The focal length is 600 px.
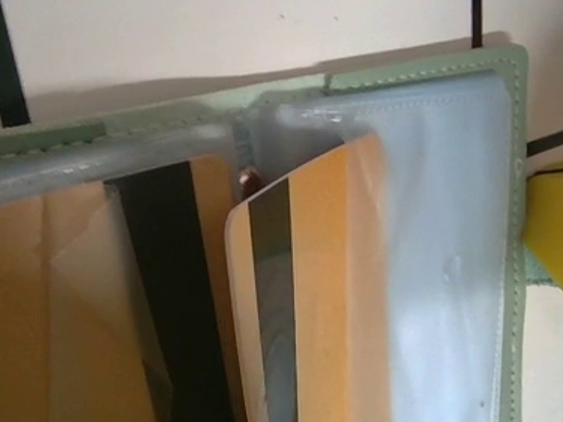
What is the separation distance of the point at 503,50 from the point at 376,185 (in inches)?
2.00

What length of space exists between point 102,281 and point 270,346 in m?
0.030

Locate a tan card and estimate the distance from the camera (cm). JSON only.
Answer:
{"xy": [313, 293], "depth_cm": 10.3}

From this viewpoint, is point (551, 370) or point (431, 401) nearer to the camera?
point (431, 401)

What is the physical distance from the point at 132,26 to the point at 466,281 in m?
0.091

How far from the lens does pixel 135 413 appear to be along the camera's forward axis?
8.7 cm

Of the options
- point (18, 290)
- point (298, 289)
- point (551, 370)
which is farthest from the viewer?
point (551, 370)

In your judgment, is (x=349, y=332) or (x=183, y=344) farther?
(x=349, y=332)

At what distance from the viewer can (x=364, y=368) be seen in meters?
0.118

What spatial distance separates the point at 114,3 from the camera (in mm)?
86

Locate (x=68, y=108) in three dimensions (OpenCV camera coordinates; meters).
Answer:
(-0.030, -0.014, 0.084)

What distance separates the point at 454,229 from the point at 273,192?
5.4 centimetres

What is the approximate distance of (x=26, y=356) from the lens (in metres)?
0.077

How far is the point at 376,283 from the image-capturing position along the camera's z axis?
0.118 m

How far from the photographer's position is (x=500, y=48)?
0.137 metres

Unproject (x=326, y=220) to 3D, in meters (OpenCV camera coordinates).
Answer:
(0.008, 0.002, 0.104)

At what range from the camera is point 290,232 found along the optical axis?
98 mm

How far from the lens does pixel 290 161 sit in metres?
0.103
